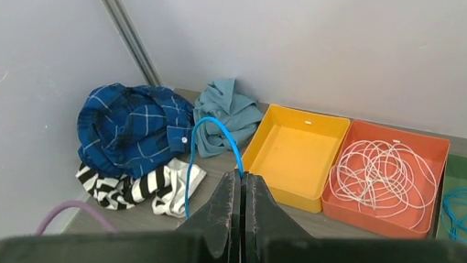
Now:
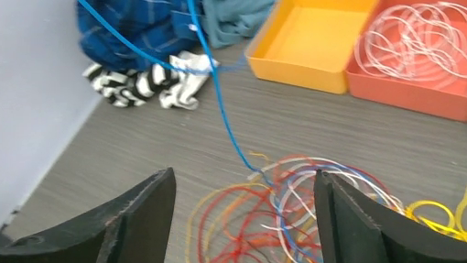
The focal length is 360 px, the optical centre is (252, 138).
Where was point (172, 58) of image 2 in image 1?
[166, 168]
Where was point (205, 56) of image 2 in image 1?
[194, 166]
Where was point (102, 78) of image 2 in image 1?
[94, 181]
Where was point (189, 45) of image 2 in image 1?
[178, 154]
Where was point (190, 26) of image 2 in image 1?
[182, 139]
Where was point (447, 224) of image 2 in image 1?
out of view
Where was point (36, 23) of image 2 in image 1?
[36, 130]
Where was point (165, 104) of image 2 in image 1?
[156, 212]
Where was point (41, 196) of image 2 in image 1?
out of view
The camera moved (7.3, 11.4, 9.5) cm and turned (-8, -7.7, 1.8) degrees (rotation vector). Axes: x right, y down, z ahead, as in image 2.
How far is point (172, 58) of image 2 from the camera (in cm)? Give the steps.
Same point in image 1: (166, 168)
Lens distortion: small
With the camera's turn undone = (166, 168) rotated by (8, 7.7, -1.8) degrees = (216, 119)
Shift in y = 119 - 58 = 61 px
Pixels from centre = 119 - 138 = -19 px
Depth = (focal length · move down - pixels from centre · move ahead) / shift = (360 · 11.4 - (-19) · 9.5) / 61 = (4104 - (-180.5)) / 61 = 4284.5 / 61 = 70.2 cm
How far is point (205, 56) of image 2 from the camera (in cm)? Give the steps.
Same point in image 1: (194, 166)
Lens distortion: small
With the camera's turn undone = (194, 166) rotated by (8, 7.7, -1.8) degrees = (243, 117)
Shift in y = 117 - 56 = 61 px
Pixels from centre = 117 - 138 = -21 px
Depth = (focal length · move down - pixels from centre · move ahead) / shift = (360 · 11.4 - (-21) · 9.5) / 61 = (4104 - (-199.5)) / 61 = 4303.5 / 61 = 70.5 cm
